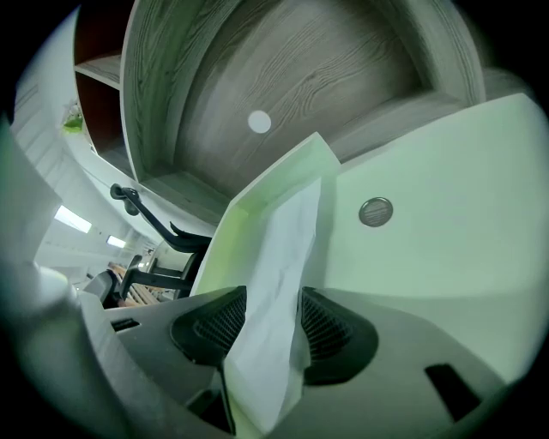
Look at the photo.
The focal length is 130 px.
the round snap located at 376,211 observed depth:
3.6 in
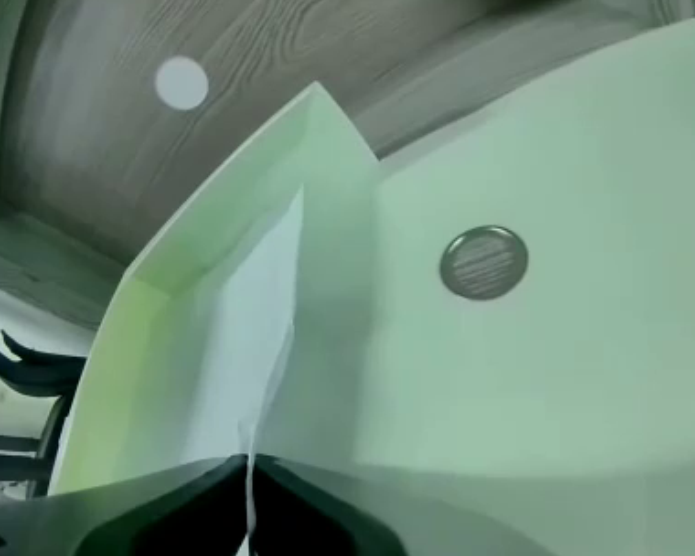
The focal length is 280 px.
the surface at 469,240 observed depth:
4.1 in
